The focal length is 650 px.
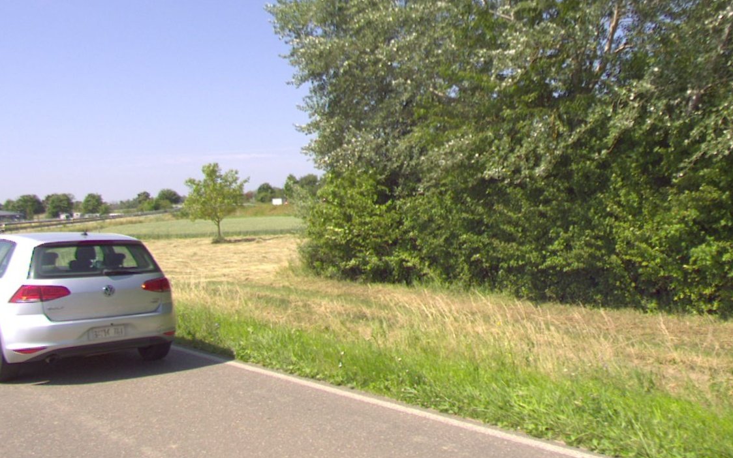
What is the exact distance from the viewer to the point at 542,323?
44.6ft

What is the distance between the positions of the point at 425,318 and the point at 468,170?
483 cm

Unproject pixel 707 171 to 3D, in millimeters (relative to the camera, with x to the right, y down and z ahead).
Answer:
(6373, -1031, 11693)

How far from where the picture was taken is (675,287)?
13245 millimetres

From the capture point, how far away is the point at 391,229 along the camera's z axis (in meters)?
20.0

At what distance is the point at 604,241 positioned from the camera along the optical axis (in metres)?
13.6

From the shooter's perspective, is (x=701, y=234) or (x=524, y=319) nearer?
(x=701, y=234)

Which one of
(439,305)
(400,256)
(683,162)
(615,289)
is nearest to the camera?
(683,162)

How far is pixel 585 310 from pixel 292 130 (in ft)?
37.8

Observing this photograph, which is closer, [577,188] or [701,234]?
[701,234]

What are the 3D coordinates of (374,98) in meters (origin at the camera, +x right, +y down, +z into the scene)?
(0.30, -4.30, 22.02)

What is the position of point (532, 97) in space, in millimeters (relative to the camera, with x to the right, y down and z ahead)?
(3677, -2821, 14032)

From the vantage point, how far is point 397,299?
17422 mm

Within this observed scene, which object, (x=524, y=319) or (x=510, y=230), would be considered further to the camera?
(x=510, y=230)

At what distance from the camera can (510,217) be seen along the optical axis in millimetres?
15626

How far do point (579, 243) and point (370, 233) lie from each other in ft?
25.9

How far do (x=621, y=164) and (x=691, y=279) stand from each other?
265 cm

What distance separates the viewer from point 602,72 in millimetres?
14131

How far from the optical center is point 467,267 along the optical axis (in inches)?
693

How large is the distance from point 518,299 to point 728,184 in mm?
5627

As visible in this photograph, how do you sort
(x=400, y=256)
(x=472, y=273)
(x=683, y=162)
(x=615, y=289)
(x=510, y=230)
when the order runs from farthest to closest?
(x=400, y=256), (x=472, y=273), (x=510, y=230), (x=615, y=289), (x=683, y=162)

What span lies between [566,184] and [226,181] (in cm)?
4387

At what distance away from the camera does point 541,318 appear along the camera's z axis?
1396cm
